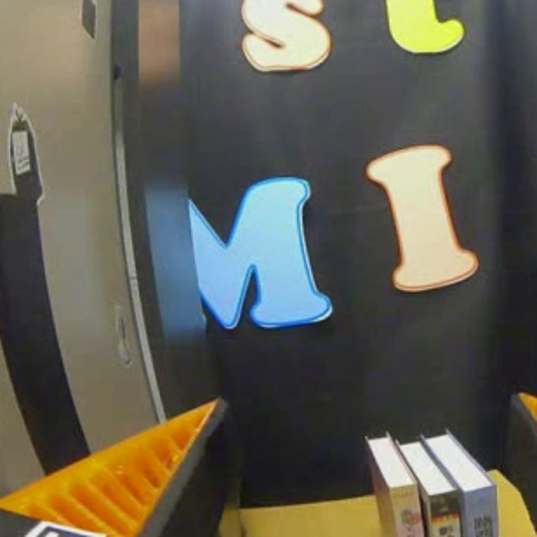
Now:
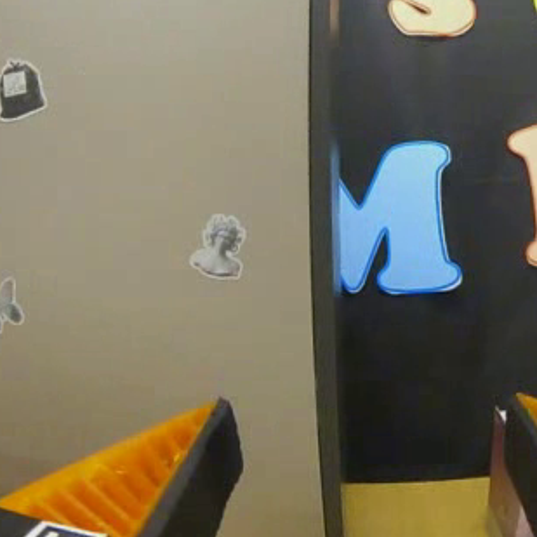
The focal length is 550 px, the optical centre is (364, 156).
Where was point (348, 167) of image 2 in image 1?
[209, 208]
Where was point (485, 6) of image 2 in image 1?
[340, 35]
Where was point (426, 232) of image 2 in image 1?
[293, 265]
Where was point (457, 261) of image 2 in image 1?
[326, 292]
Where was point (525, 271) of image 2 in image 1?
[394, 297]
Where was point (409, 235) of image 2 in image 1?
[276, 270]
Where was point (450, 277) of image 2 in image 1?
[321, 308]
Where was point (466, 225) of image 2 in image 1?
[331, 256]
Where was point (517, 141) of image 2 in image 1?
[376, 170]
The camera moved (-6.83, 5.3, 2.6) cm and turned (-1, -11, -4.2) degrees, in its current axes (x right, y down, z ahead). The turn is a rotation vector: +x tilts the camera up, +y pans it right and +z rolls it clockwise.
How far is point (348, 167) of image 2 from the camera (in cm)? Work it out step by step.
Match in image 1: (209, 208)
Lens distortion: too large to triangulate
Depth ≈ 98.5 cm
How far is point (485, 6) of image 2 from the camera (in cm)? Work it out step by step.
Match in image 1: (340, 35)
Lens distortion: too large to triangulate
Depth ≈ 108.1 cm
